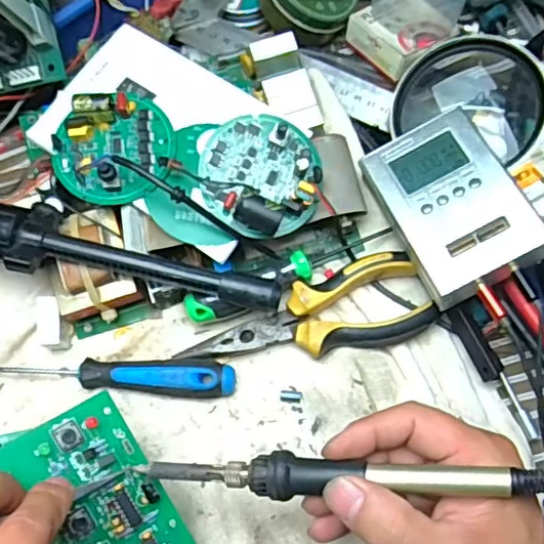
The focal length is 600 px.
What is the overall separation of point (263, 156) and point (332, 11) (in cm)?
13.5

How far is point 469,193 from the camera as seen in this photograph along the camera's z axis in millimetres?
343

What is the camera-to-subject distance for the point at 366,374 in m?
0.348

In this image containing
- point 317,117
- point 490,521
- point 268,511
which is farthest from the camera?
point 317,117

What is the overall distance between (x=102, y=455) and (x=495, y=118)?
1.148ft

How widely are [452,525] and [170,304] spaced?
0.704 ft

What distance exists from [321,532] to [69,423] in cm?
13.4

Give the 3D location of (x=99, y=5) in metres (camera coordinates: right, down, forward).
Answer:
(-0.112, -0.171, 0.421)

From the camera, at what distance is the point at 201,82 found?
38.8cm

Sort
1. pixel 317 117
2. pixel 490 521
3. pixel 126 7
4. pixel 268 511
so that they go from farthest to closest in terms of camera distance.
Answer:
pixel 126 7
pixel 317 117
pixel 268 511
pixel 490 521

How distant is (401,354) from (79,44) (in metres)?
0.294

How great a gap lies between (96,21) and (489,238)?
0.291m

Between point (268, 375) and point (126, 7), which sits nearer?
point (268, 375)

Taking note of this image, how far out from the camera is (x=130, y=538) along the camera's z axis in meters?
0.291

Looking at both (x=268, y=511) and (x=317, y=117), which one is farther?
(x=317, y=117)

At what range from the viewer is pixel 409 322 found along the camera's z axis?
0.344 m

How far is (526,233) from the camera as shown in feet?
1.059

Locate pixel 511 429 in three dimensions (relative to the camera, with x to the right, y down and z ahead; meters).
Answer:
(0.144, 0.095, 0.346)

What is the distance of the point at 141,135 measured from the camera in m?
0.368

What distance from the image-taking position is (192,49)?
444 millimetres

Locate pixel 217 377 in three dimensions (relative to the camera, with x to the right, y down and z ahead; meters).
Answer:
(-0.032, 0.063, 0.348)

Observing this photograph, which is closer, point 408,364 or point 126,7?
point 408,364

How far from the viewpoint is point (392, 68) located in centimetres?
42.6
